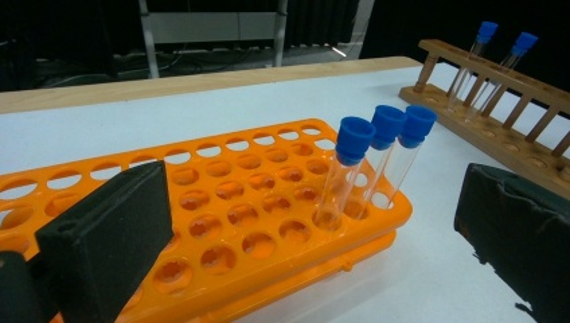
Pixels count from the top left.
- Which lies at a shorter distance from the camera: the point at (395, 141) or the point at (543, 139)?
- The point at (395, 141).
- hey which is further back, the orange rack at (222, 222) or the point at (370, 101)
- The point at (370, 101).
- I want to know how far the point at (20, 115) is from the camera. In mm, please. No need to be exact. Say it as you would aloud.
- Three hundred millimetres.
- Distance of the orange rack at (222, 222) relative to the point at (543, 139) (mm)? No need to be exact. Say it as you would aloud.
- Four hundred fifty-four millimetres.
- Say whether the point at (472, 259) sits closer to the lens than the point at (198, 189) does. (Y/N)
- N.
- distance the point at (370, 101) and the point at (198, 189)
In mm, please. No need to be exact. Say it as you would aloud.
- Three hundred seventeen millimetres.
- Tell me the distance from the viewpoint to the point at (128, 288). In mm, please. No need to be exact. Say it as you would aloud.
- Sixty-eight millimetres.
